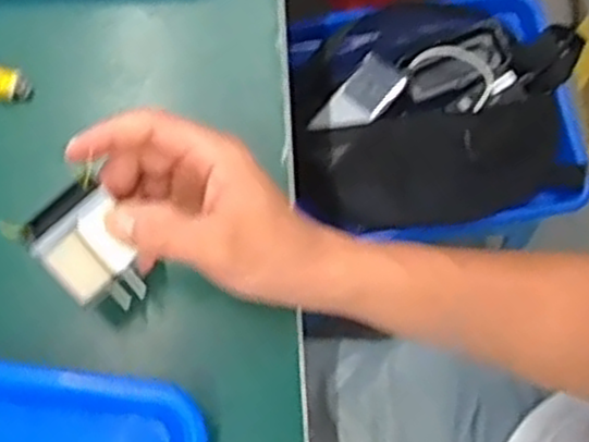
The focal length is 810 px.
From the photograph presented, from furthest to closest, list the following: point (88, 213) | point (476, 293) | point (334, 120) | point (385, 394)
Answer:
point (334, 120), point (385, 394), point (476, 293), point (88, 213)

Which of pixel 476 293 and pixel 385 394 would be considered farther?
pixel 385 394

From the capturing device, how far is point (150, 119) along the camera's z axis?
41.0cm

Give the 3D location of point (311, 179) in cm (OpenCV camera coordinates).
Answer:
(1.7, -4.1, 78.2)

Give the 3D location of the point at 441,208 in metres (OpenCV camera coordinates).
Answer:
(0.147, -0.013, 0.819)

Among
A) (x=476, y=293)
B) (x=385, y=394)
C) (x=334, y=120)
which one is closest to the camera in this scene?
(x=476, y=293)

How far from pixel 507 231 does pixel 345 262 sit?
16.32 inches

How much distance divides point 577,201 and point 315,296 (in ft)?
1.50

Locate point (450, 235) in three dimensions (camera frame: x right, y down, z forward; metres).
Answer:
(0.152, 0.013, 0.803)

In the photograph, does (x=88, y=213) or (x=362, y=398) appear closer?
(x=88, y=213)

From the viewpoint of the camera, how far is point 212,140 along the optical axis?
0.41 meters

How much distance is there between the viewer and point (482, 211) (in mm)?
823

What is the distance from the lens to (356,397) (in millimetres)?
621

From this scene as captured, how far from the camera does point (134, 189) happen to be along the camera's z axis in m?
0.44

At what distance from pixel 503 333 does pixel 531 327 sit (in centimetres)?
1.6

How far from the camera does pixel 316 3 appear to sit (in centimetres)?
126.8

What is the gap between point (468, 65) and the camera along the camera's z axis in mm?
822

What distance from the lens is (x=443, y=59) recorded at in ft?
2.70

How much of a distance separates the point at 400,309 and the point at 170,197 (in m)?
0.14

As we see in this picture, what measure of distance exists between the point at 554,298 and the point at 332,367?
22.0 cm

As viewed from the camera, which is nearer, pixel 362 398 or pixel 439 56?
pixel 362 398

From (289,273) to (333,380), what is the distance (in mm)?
230

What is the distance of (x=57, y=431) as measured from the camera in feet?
1.47
